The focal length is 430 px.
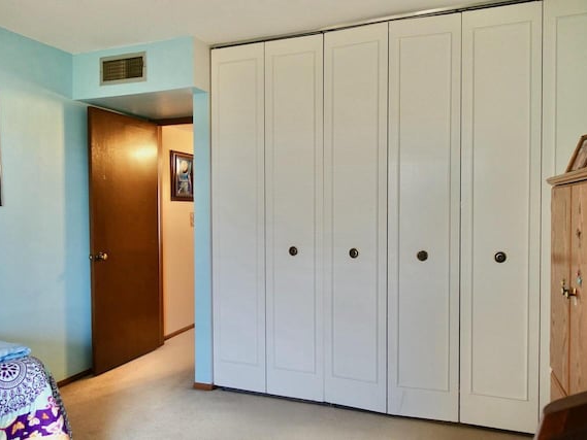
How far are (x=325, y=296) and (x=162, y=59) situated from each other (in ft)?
6.32

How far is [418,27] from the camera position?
8.16ft

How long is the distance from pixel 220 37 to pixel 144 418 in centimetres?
246

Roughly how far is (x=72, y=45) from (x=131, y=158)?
0.92 metres

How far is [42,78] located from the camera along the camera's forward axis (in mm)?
2899

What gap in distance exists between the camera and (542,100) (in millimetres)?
2313

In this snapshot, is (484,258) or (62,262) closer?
(484,258)

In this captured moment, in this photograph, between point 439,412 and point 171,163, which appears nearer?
point 439,412

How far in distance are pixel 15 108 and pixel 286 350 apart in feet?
7.69

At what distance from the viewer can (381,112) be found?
2.58 metres

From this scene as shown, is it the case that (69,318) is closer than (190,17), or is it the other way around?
(190,17)

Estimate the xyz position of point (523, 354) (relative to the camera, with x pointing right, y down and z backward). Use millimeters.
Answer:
(1265, 744, -2374)

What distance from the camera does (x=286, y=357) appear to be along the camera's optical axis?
2832 mm

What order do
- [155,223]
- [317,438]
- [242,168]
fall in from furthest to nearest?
[155,223]
[242,168]
[317,438]

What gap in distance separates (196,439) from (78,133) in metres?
2.32

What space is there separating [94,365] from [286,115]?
234cm

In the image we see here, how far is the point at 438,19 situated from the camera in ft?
8.05

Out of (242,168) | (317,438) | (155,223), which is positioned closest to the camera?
(317,438)

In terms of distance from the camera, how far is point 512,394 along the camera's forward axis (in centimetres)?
240

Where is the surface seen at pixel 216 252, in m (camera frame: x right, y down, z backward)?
(-0.54, 0.23, -2.98)

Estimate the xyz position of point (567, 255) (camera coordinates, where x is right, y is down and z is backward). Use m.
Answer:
(1.06, 0.14, -1.67)

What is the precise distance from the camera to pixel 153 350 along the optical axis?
3828mm

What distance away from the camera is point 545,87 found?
230 centimetres
